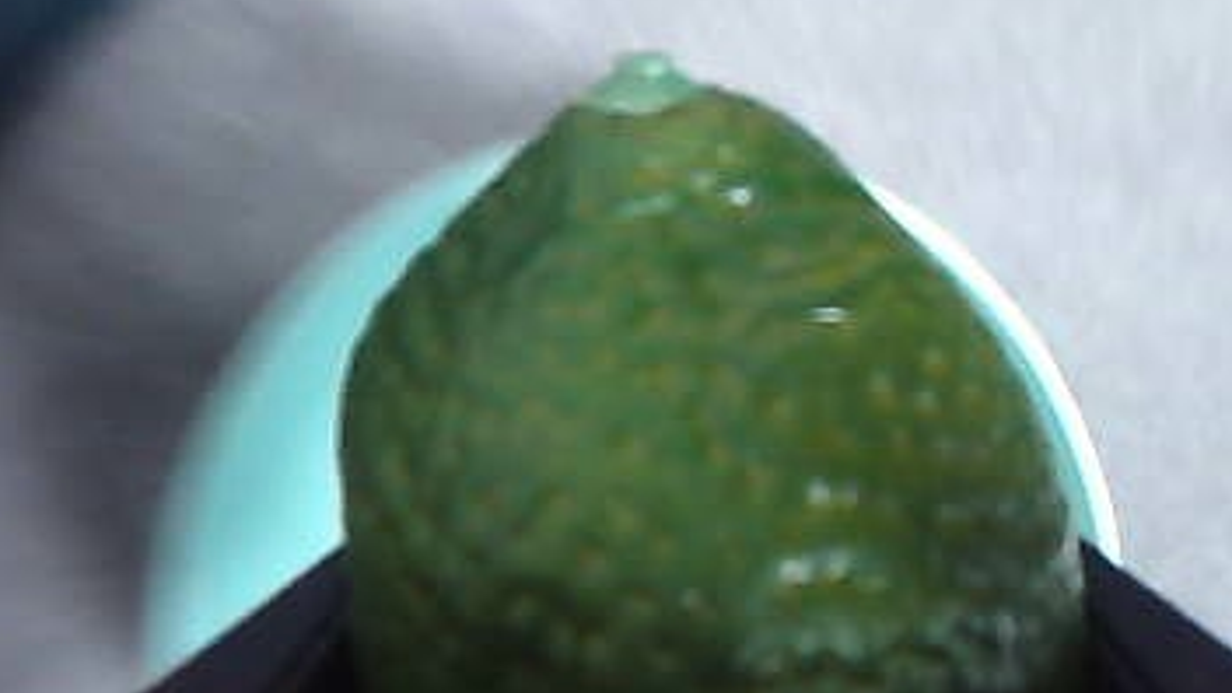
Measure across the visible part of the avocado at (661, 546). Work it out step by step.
Physical size ≈ 5.0 cm
Endpoints: (348, 546), (1079, 546)
Apparent size = 1079 - 348 = 731 px
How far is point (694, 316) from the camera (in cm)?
10.2
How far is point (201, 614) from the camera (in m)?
0.233
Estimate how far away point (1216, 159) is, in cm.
30.1
